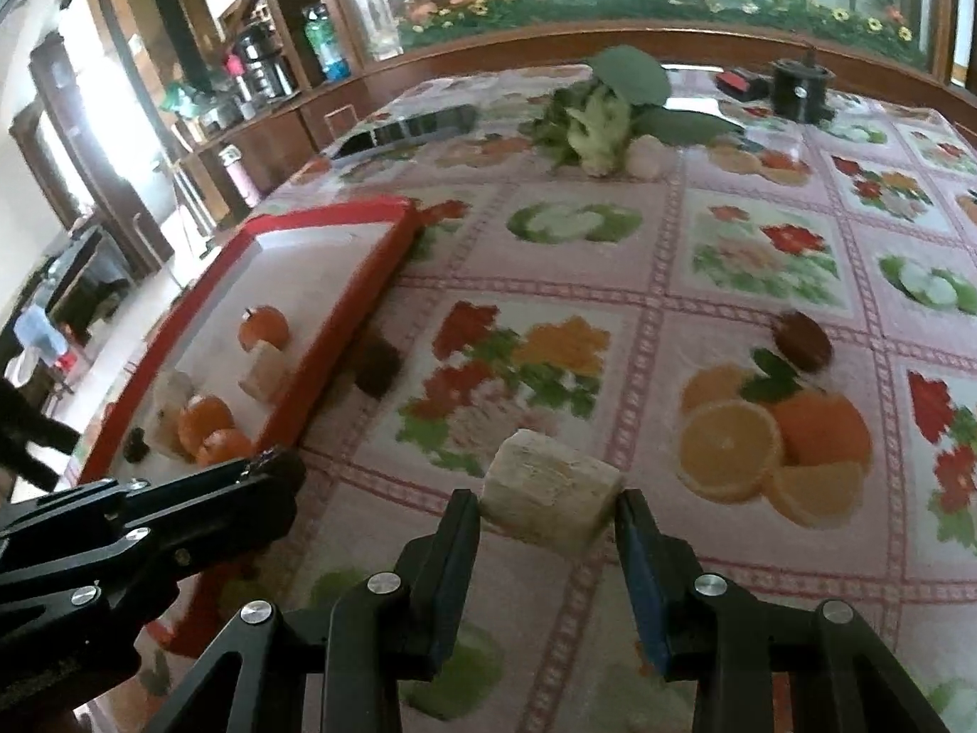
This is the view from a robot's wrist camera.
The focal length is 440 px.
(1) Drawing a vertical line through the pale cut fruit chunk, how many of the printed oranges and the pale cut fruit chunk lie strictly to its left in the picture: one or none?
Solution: none
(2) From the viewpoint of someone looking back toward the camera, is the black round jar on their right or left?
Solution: left
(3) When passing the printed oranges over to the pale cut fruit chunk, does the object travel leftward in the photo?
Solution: yes
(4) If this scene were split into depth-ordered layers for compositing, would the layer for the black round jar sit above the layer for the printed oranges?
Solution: no
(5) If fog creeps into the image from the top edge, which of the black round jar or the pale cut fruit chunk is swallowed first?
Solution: the black round jar
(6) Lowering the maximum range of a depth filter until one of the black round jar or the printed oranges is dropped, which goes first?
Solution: the black round jar
